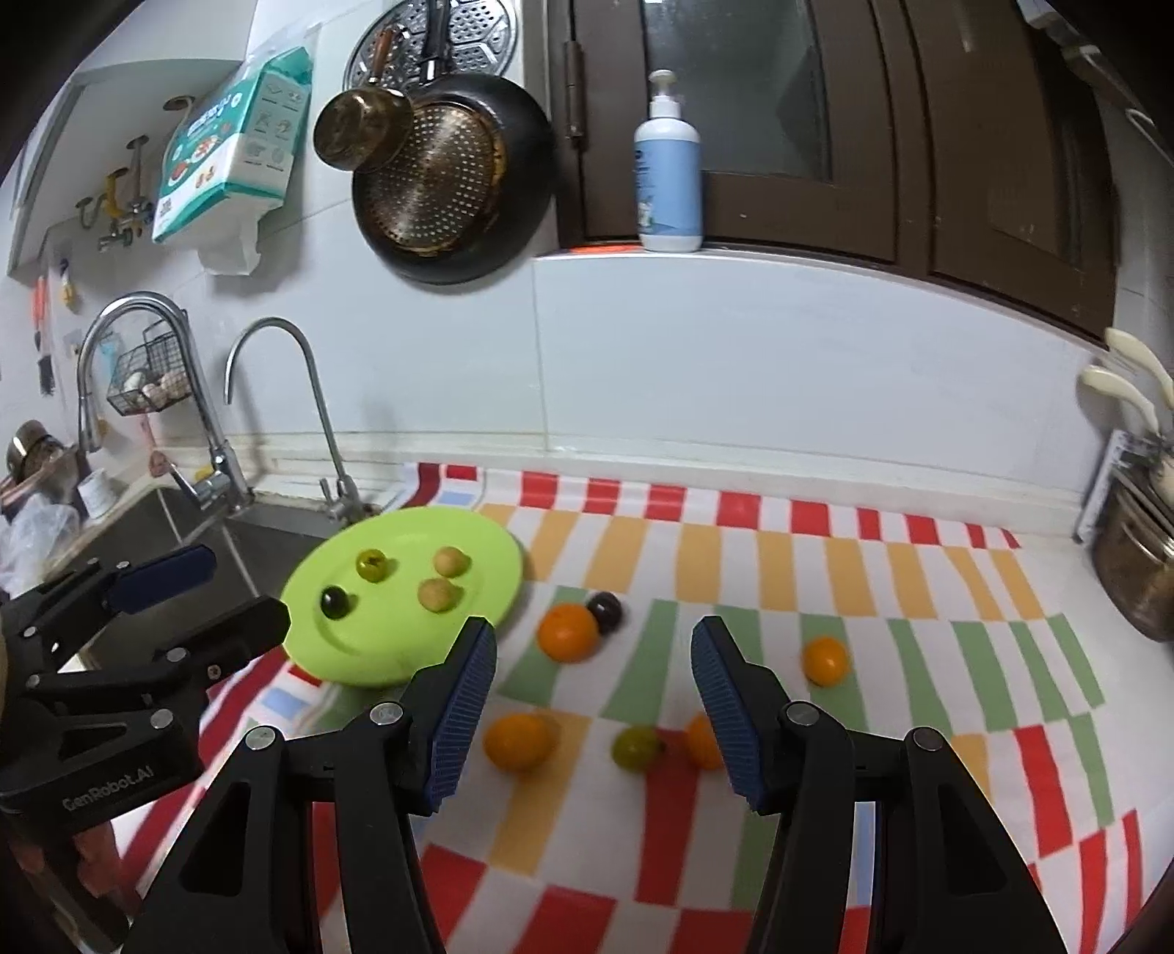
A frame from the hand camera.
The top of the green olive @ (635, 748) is 2.3 cm above the work surface.
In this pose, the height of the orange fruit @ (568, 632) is 3.3 cm.
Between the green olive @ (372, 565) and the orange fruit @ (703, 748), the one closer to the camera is the orange fruit.
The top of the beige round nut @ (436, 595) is 2.8 cm above the work surface.
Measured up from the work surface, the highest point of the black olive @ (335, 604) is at 2.6 cm.
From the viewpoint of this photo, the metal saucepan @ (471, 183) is 30.9 cm away.
